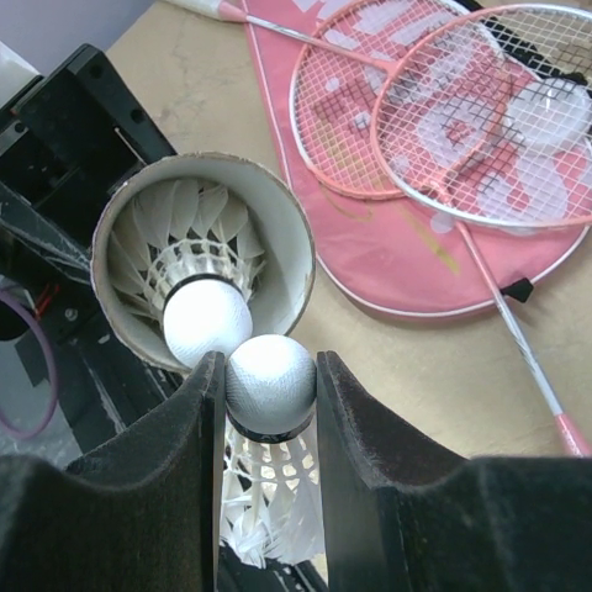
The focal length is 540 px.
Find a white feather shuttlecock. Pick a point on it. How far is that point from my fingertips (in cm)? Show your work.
Where the fingertips would meet: pixel (273, 359), depth ~ 15.0 cm
White feather shuttlecock: pixel (183, 237), depth ~ 17.2 cm
Forward = object depth - fingertip depth = 17.2 - 15.0 = 2.2 cm
Right of the fingertips ~ -2.9 cm
Down from the fingertips ~ -3.7 cm
Straight-line distance = sqrt(forward**2 + right**2 + down**2) = sqrt(2.2**2 + (-2.9)**2 + (-3.7)**2) = 5.2 cm
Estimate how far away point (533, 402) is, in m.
0.383
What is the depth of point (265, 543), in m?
0.173
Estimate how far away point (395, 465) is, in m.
0.072
